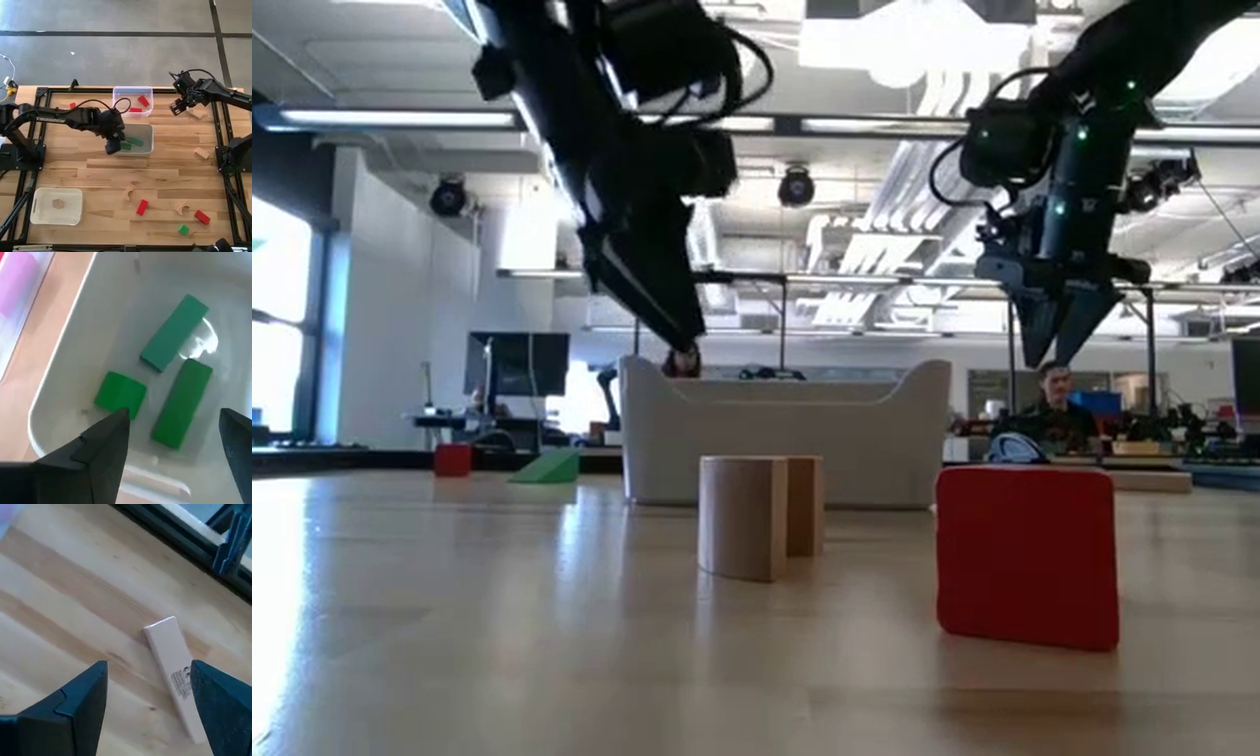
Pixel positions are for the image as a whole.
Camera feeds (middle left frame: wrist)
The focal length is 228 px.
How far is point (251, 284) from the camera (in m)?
0.21
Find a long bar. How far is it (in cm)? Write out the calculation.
Pixel: (173, 333)
Edges: (149, 365), (198, 300)
Apparent span = √((198 − 149)² + (365 − 300)²) = 81 px
True span ≈ 7.5 cm
Depth = focal length × true span / apparent span = 228 × 7.5 / 81 = 21.1 cm
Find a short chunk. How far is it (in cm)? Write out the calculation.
Pixel: (119, 394)
Edges: (100, 387), (140, 403)
Apparent span = √((140 − 100)² + (403 − 387)²) = 43 px
True span ≈ 3.6 cm
Depth = focal length × true span / apparent span = 228 × 3.6 / 43 = 19.1 cm
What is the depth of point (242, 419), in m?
0.09
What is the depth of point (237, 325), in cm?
21.7
